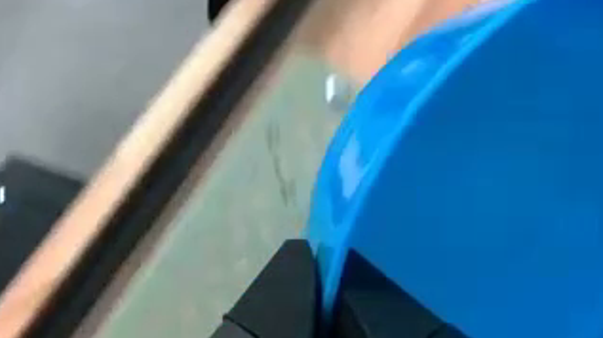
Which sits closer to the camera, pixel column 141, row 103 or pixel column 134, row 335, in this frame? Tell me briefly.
pixel column 134, row 335
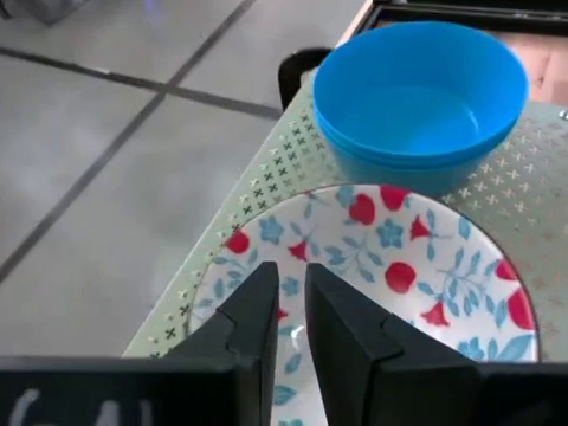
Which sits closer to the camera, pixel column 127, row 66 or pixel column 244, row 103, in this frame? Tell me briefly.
pixel column 244, row 103
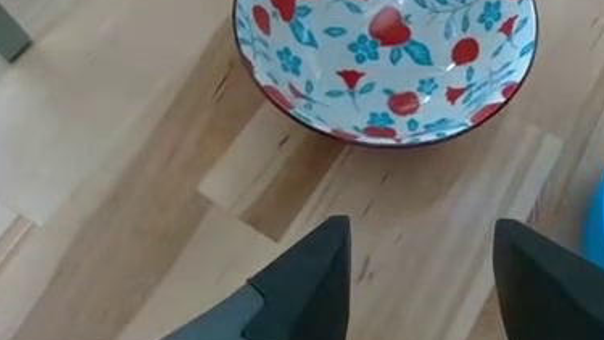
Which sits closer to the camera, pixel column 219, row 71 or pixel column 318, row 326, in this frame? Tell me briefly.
pixel column 318, row 326
